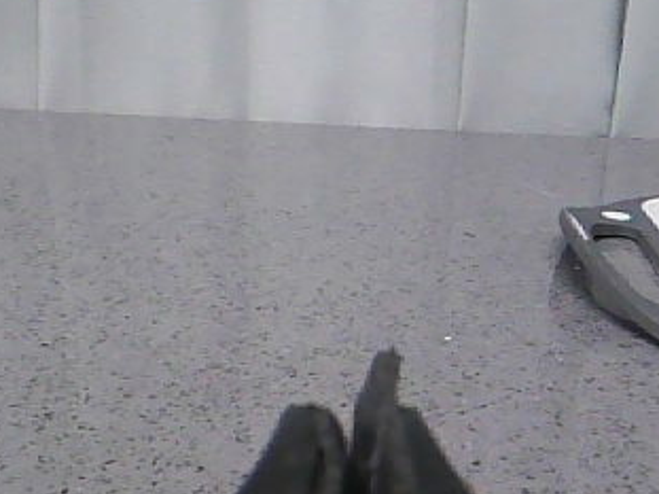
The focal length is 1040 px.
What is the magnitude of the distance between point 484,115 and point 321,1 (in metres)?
0.149

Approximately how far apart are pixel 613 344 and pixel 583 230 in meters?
0.099

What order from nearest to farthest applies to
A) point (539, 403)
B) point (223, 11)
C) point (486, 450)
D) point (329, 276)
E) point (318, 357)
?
point (486, 450) → point (539, 403) → point (318, 357) → point (329, 276) → point (223, 11)

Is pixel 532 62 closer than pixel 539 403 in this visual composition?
No

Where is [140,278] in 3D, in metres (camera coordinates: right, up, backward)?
(-0.086, -0.014, -0.476)

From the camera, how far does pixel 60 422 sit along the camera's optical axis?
349 mm

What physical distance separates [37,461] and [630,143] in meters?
0.559

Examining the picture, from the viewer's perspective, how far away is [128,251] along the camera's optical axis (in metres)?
0.509

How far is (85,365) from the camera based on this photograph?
390mm

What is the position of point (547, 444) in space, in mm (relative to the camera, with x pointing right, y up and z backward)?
(72, -65, -343)

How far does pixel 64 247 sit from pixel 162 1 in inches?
12.26

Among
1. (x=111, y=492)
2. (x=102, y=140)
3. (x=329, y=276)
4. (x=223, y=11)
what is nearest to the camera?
(x=111, y=492)

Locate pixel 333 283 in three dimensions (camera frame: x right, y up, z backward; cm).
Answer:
(0.2, -1.7, -47.7)

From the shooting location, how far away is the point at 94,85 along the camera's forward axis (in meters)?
0.791

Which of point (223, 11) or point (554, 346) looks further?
point (223, 11)

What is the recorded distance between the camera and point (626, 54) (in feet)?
2.501

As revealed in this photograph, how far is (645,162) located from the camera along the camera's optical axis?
2.333ft

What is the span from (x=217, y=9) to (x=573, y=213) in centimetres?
35.3

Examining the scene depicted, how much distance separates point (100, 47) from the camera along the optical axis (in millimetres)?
780

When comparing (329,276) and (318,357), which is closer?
(318,357)

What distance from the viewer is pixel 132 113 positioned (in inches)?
31.37

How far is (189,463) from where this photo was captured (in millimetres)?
326
